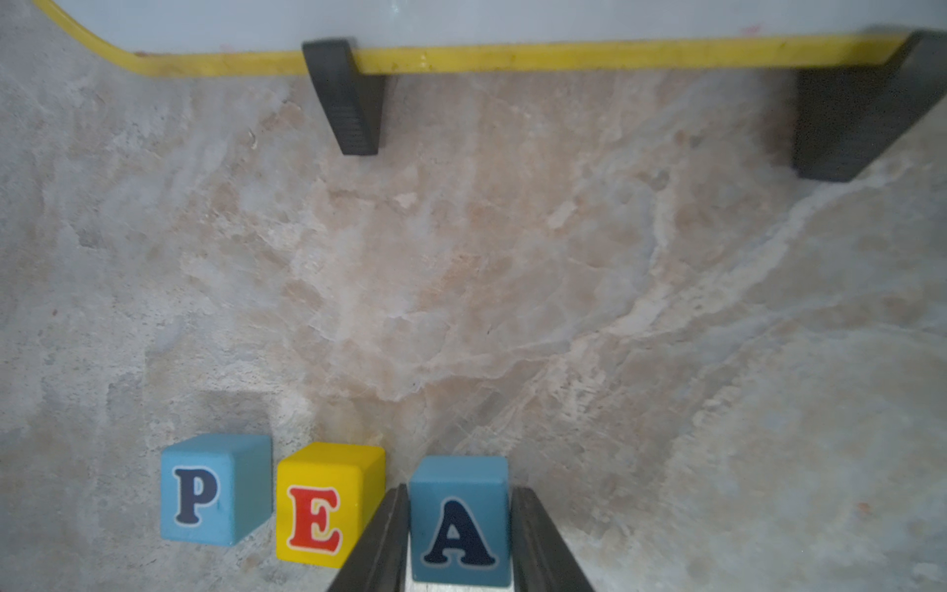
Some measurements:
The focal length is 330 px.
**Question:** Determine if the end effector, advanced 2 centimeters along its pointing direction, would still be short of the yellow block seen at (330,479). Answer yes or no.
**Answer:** No.

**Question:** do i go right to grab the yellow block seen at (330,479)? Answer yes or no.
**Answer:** No.

